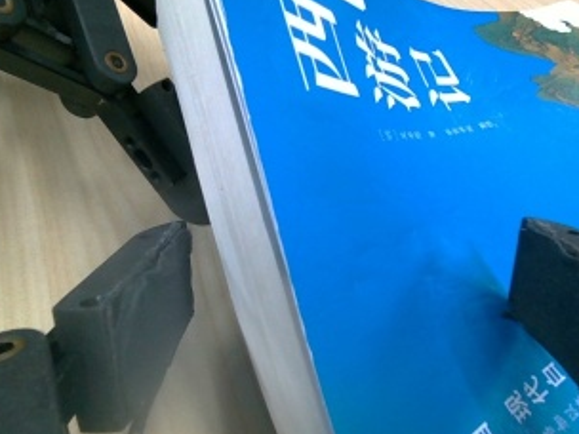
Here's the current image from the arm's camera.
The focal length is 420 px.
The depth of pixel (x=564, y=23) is 0.288 meters.
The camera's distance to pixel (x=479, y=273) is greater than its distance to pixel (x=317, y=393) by 0.046 meters.
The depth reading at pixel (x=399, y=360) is 0.091 meters.
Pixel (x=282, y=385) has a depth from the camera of 0.079 meters.
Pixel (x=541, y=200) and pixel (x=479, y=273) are 0.067 meters apart.
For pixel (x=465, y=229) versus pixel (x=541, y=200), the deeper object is pixel (x=541, y=200).
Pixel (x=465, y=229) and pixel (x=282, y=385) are 0.090 meters apart.
